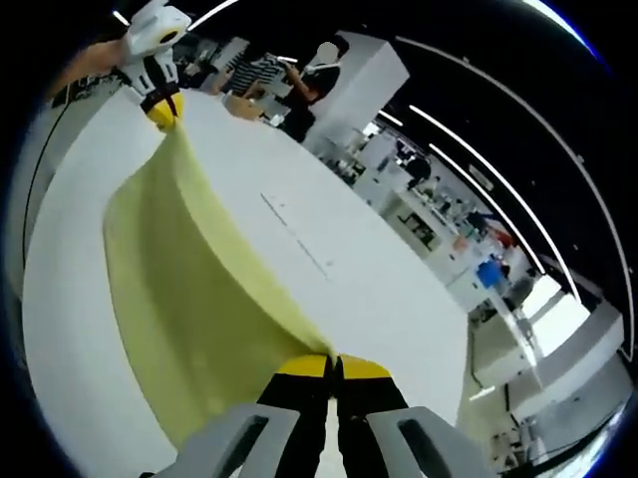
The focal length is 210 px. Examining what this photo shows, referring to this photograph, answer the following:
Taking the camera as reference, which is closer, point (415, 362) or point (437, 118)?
point (415, 362)

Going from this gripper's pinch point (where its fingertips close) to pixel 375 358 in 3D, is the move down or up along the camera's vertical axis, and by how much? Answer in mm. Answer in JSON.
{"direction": "down", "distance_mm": 128}

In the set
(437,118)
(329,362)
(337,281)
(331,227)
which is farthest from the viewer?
(437,118)

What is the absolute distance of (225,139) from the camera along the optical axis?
639 millimetres

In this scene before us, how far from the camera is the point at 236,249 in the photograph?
5.61 inches

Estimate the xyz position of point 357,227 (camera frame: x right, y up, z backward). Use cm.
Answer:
(9.5, 9.3, -70.9)

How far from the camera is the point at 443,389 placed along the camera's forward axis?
1.150ft

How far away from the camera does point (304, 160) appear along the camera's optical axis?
3.119 feet

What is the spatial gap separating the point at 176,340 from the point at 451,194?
5.907 m

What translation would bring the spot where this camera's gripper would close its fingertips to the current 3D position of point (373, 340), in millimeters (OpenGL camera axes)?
(71, -105, -242)

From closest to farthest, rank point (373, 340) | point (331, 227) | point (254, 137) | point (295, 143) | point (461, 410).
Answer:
1. point (373, 340)
2. point (331, 227)
3. point (254, 137)
4. point (295, 143)
5. point (461, 410)

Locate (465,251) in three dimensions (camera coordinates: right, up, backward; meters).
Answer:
(1.395, 0.036, -1.859)

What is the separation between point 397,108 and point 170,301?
19.011 feet

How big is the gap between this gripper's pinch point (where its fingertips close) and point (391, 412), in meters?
0.075

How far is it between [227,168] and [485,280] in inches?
96.95

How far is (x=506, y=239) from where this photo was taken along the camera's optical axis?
4.065 m

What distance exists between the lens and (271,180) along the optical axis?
59.6 cm

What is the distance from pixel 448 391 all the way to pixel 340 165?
9.911 feet

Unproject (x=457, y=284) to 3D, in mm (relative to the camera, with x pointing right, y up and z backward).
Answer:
(1352, -312, -1938)

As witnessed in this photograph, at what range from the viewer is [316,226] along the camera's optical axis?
550 millimetres

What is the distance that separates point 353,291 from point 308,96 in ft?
5.147

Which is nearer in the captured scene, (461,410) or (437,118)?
(461,410)

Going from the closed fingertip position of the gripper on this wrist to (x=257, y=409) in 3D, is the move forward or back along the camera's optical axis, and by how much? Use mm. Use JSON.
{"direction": "back", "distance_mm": 75}

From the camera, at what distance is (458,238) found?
6.226ft

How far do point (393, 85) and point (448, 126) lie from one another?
1.993 metres

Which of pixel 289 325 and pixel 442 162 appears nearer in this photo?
pixel 289 325

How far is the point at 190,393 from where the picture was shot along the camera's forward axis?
0.137m
